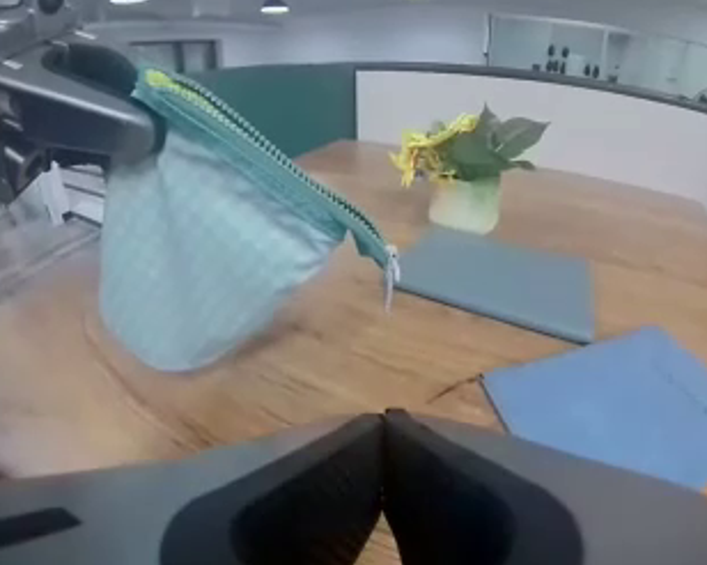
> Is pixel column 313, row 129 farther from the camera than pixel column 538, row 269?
yes
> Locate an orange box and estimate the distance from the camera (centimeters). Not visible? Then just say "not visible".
not visible
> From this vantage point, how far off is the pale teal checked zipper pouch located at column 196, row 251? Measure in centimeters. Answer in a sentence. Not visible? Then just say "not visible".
The camera sees the pale teal checked zipper pouch located at column 196, row 251 at a depth of 19.6 cm.
